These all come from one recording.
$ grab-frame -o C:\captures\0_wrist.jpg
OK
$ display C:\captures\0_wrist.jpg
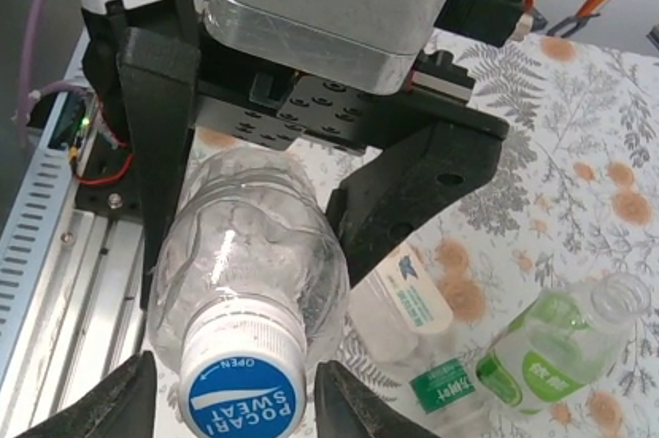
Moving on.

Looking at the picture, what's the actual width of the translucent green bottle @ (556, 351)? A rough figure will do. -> 63 mm
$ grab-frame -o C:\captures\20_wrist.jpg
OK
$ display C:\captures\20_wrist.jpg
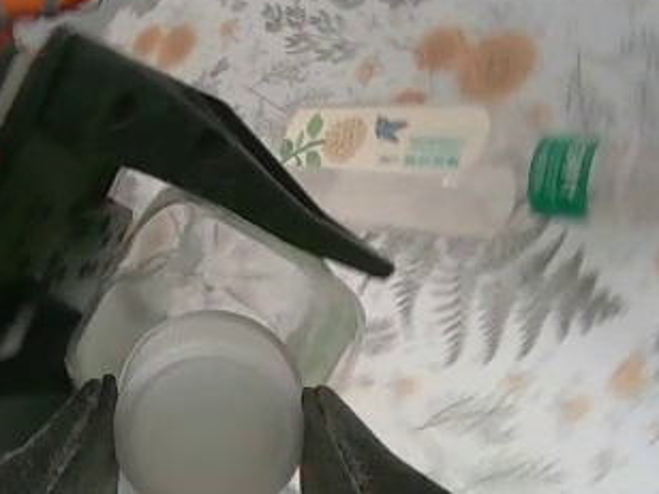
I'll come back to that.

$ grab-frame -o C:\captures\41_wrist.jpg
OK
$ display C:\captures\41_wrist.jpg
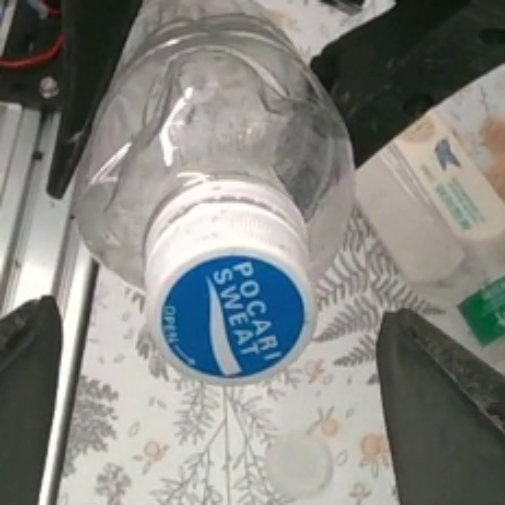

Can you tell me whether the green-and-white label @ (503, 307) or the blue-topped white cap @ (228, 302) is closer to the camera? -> the blue-topped white cap
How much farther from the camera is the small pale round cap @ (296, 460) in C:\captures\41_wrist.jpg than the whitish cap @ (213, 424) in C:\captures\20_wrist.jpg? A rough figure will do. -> 320 mm
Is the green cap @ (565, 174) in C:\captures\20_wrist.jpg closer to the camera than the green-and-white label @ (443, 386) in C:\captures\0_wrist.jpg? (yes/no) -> yes
